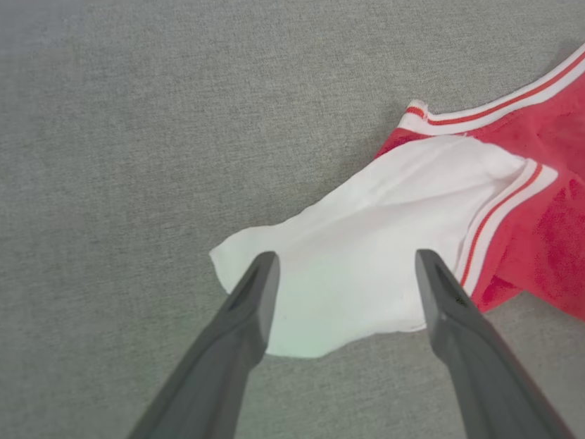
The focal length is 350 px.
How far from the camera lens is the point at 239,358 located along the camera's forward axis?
76mm

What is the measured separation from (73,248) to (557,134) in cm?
28.3

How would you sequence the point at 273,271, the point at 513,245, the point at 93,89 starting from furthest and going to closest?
the point at 93,89
the point at 513,245
the point at 273,271

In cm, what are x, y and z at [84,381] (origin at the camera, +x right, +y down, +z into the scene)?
(-9.5, 7.5, 17.3)

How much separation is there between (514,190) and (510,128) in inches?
2.23

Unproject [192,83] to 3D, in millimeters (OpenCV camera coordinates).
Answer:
(-56, -77, 209)

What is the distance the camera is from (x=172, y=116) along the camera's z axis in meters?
0.20

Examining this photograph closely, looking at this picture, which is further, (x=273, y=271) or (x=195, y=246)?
(x=195, y=246)

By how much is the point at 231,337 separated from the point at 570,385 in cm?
21.4

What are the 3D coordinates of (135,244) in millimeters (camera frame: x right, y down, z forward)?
(-77, 13, 186)

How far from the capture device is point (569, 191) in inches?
6.12

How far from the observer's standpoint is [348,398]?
17.1 cm

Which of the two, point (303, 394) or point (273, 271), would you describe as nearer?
point (273, 271)

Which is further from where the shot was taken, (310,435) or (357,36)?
(357,36)

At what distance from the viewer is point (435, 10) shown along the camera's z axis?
0.762 feet

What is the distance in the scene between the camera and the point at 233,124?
20.3 cm

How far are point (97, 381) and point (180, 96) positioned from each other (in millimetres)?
150

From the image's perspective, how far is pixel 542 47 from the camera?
228mm

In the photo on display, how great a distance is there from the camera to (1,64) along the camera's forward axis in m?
0.21

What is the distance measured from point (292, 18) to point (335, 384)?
21.9 cm

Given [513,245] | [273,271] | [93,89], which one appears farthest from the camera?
[93,89]

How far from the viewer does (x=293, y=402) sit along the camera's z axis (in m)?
0.17

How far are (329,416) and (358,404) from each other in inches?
0.62
